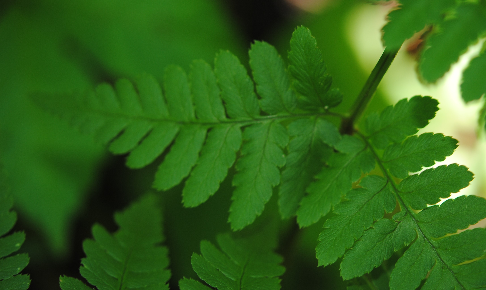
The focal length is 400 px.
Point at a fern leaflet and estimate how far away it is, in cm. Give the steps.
Position in the image: (220, 126)
Edge pixels: (33, 97), (339, 136)
Apparent size = sqrt((339 - 33)^2 + (136 - 97)^2) = 308 px
Actual size: about 8.0 cm
Depth = focal length * actual size / apparent size = 400 * 8.0 / 308 = 10.4 cm
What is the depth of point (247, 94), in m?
0.10
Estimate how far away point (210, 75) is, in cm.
10.6
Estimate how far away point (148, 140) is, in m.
0.11
